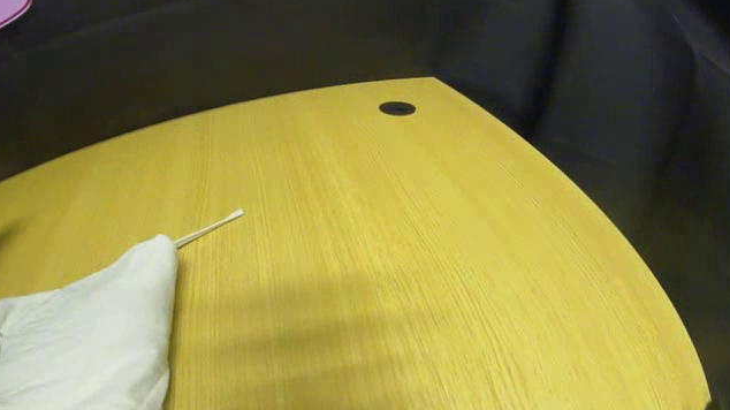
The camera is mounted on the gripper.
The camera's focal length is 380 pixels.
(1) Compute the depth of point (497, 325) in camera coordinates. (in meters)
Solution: approx. 0.260 m
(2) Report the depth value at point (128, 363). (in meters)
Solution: approx. 0.200 m
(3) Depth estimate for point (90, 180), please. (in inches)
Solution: approx. 17.9 in
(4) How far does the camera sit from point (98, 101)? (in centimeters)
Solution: approx. 50.0 cm
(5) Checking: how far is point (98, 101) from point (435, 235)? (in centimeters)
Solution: approx. 58.8 cm
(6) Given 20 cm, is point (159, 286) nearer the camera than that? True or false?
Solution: false
